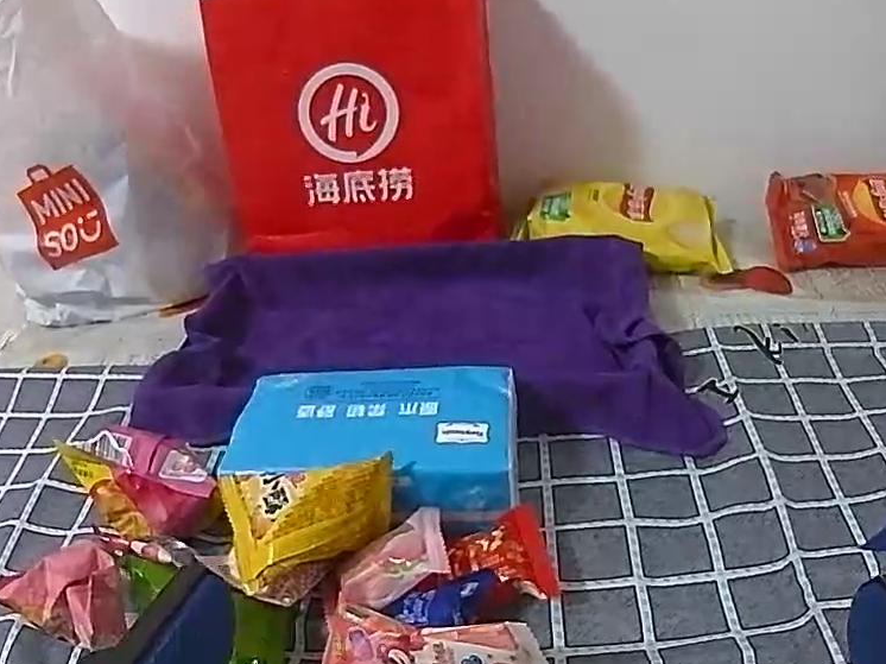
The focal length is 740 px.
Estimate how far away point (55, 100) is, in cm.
46.4
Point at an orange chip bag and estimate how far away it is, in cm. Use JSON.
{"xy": [827, 220], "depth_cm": 63.6}
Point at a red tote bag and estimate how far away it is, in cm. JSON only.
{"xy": [352, 81], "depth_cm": 53.6}
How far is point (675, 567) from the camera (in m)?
0.362
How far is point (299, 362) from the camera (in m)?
0.520
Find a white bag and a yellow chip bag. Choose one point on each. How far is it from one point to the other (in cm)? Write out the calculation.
White bag: pixel (75, 150), depth ≈ 49.6 cm
Yellow chip bag: pixel (669, 225), depth ≈ 63.0 cm
Offset in the image plane ≈ 49.7 cm
Depth offset = 63.0 - 49.6 = 13.4 cm
Straight-line distance = √(offset in the image plane² + depth offset²) = √(49.7² + 13.4²) = 51.5 cm
